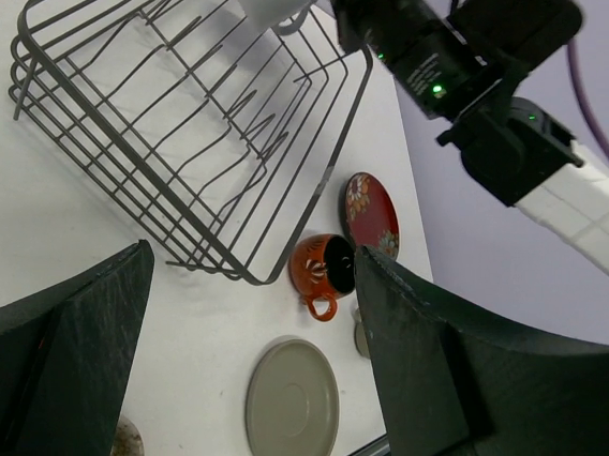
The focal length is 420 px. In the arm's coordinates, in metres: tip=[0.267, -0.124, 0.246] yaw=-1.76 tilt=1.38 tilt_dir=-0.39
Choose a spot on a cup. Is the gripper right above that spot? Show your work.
Cup: at (321, 262)
Where the gripper would land: (23, 315)
Offset right in the picture ≈ 0.278 m
Offset up in the picture ≈ 0.087 m
Picture right, in the arm's axes = (cos(yaw), sin(yaw)) = (cos(-1.76), sin(-1.76)) = (-0.188, -0.982)
Picture up, in the arm's axes = (-sin(yaw), cos(yaw)) = (0.982, -0.188)
Move = offset right × picture right + offset up × picture up = 0.278 × (-0.188, -0.982) + 0.087 × (0.982, -0.188) = (0.033, -0.289) m
Target = tip + move = (0.267, -0.124) + (0.033, -0.289) = (0.300, -0.413) m
Length of the move = √(0.033² + (-0.289)²) = 0.291 m
Lined up (within 0.02 m)? 0.291 ≥ 0.02, so no
